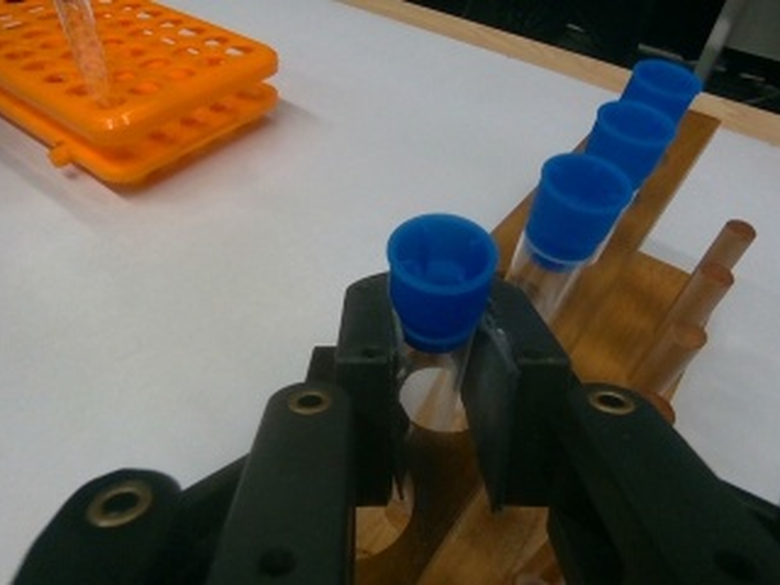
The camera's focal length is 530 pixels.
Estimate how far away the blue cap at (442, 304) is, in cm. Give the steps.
Actual size ≈ 2.2 cm
Endpoints: (442, 215), (442, 352)
Size in the image = 352 − 215 = 137 px
Depth = focal length × actual size / size in the image = 530 × 2.2 / 137 = 8.5 cm
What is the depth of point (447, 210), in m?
0.29
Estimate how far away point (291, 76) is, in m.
0.40
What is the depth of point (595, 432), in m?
0.06
